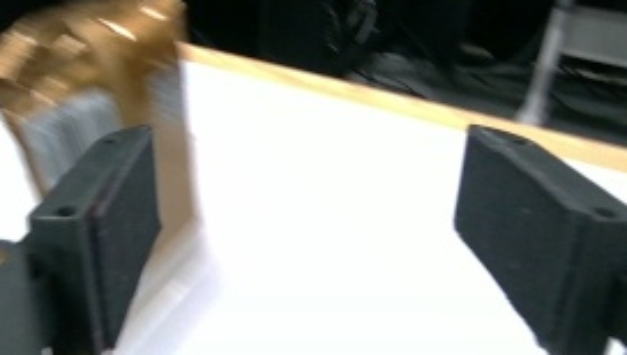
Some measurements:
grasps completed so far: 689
Looking at this photo, would you say point x=102, y=305 is nearer to the camera than point x=416, y=44? Answer in JSON.
Answer: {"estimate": true}
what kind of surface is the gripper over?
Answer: it's a bright white surface with a light wood-coloured edge.
From the camera, how far is point x=379, y=8 (cm)? Answer in JSON.
Answer: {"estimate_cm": 200}
At what distance from the camera does point x=257, y=31 appear (cm)? Answer in JSON.
Answer: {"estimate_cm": 152}
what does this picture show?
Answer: it's a gripper's view of a mostly bare white surface, with a blurry brown and gold item off to the left.
checking depth order, the point near x=81, y=77 or point x=342, y=49 nearer the camera? Answer in JSON.
Answer: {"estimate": "point near x=81, y=77"}
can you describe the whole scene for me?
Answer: two dark gripper fingers reach in from the left and right over a bright white surface with a light wood-coloured edge. on the left there's something blurry that's shiny brown and gold with grey patches. the background past the edge is dark and cluttered.
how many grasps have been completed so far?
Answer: 689 grasps have been completed so far.
